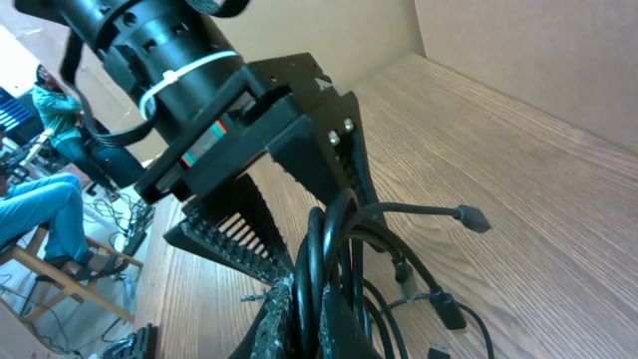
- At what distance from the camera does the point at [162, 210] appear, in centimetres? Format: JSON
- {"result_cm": 85.7}
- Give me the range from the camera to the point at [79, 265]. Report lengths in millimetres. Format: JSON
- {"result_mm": 1832}
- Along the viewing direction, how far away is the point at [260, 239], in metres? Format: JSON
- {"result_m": 0.203}
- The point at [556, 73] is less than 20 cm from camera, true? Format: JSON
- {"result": false}
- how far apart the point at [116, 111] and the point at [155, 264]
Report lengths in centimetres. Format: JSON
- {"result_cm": 36.6}
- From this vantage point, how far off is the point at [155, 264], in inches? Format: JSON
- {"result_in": 27.5}
